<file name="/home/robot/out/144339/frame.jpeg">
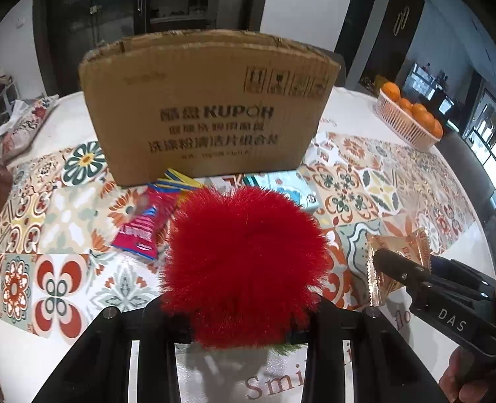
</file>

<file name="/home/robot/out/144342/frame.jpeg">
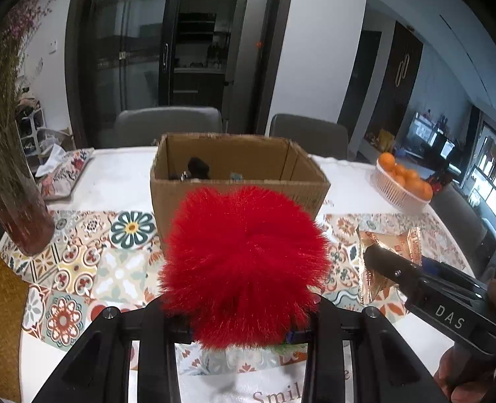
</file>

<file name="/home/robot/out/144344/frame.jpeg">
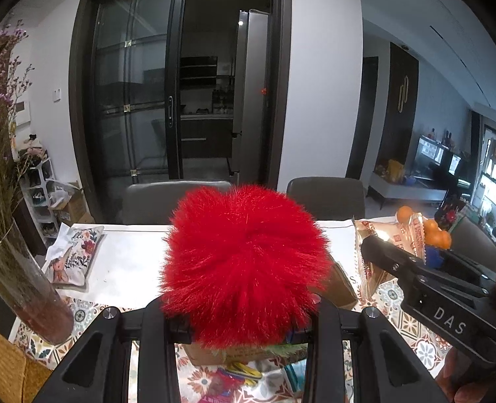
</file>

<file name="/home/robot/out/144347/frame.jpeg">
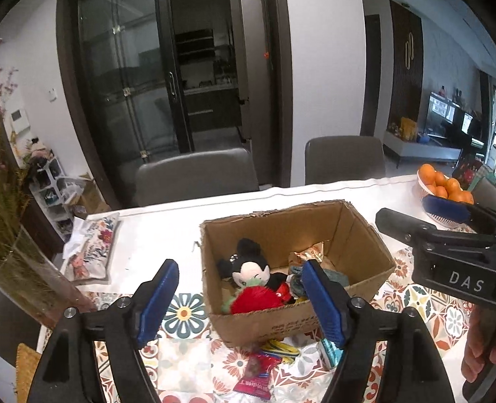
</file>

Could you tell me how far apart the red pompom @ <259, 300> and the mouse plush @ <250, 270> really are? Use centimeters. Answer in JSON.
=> {"result_cm": 4.9}
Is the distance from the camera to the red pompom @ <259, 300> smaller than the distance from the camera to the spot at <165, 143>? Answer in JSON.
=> {"result": true}
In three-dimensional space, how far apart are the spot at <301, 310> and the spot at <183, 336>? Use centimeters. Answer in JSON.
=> {"result_cm": 22.0}
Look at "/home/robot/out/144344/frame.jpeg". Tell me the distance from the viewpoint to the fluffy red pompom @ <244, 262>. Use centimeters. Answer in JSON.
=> {"result_cm": 6.9}
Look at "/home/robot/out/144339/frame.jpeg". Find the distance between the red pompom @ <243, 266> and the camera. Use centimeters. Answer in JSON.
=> {"result_cm": 6.9}
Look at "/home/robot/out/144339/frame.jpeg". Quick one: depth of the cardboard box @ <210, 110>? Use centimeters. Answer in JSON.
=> {"result_cm": 16.1}
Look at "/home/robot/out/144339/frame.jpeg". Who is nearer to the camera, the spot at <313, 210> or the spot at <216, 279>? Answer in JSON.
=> {"result": "spot at <216, 279>"}
